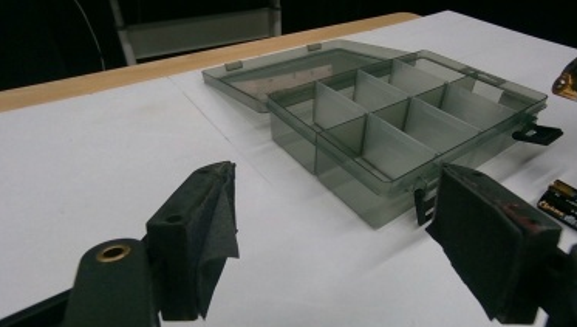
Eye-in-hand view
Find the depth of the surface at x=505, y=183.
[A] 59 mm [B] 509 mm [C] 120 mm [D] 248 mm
D

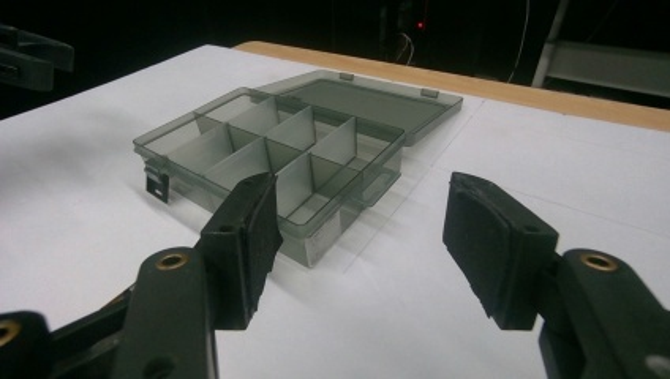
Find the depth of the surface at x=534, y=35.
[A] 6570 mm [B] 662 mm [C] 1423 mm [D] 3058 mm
C

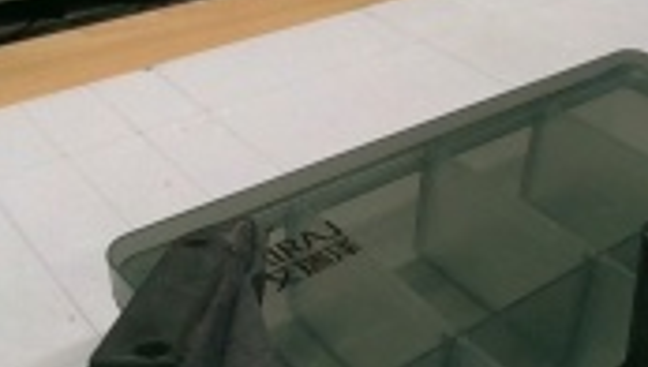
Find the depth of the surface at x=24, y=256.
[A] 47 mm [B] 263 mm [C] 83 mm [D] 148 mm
B

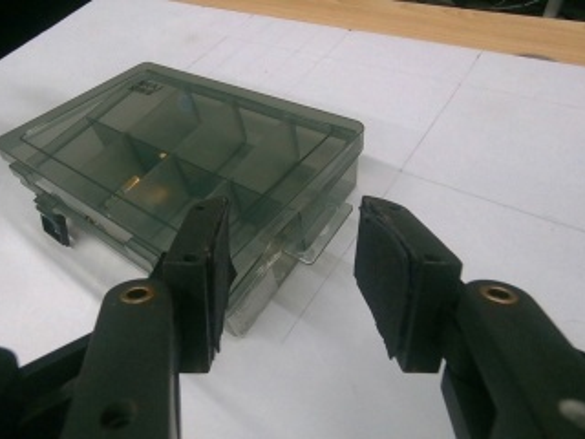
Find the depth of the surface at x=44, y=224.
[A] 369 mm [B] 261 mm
B

